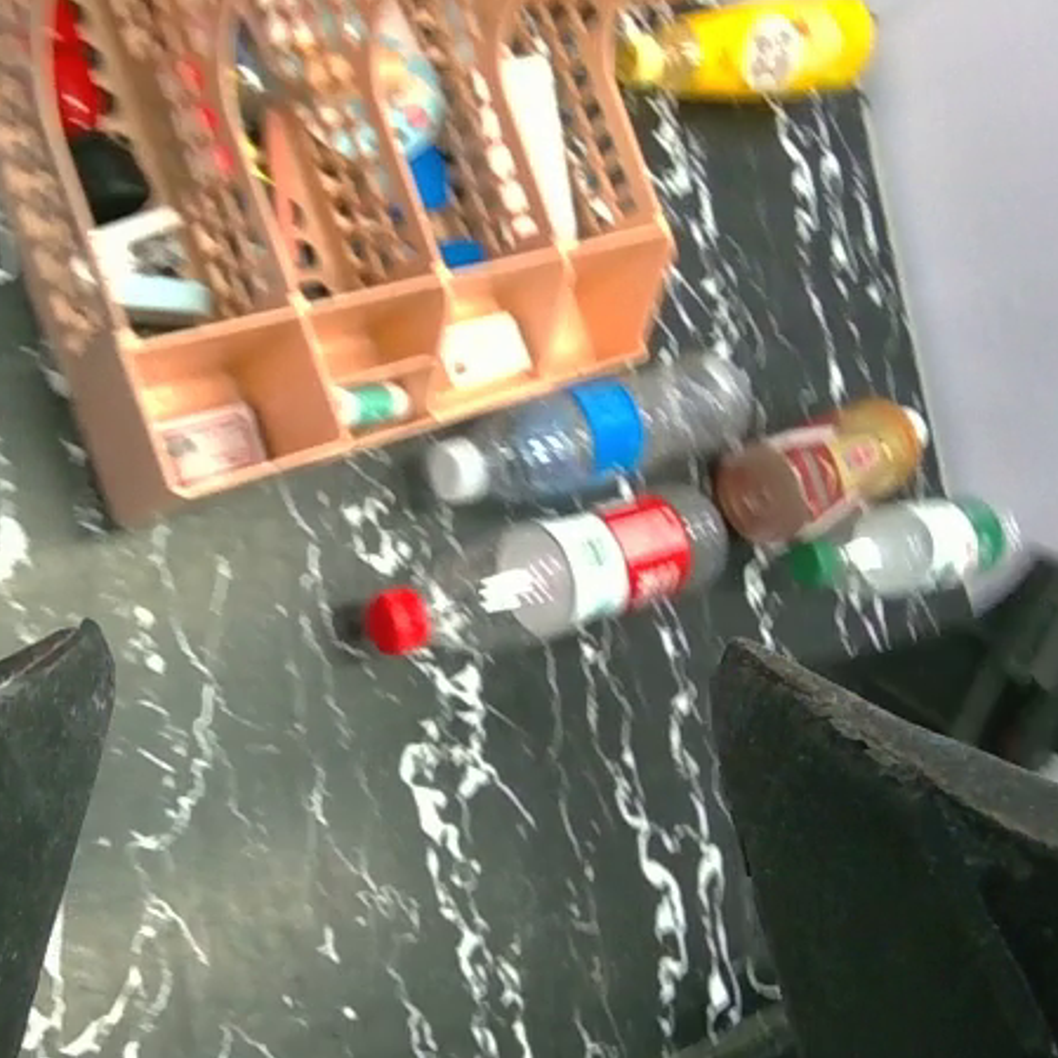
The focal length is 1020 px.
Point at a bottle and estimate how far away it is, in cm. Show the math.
Pixel: (571, 569)
Edges: (526, 522), (563, 633)
Apparent span = sqrt((563 - 526)^2 + (633 - 522)^2) = 117 px
Physical span: about 6.2 cm
Depth = focal length * physical span / apparent span = 1020 * 6.2 / 117 = 54.1 cm
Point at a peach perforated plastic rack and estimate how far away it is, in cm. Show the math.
Pixel: (314, 243)
Edges: (11, 232), (651, 187)
Apparent span = sqrt((651 - 11)^2 + (232 - 187)^2) = 642 px
Physical span: about 34.2 cm
Depth = focal length * physical span / apparent span = 1020 * 34.2 / 642 = 54.3 cm
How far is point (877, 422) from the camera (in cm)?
68.7
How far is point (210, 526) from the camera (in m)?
0.501
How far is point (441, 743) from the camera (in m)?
0.548
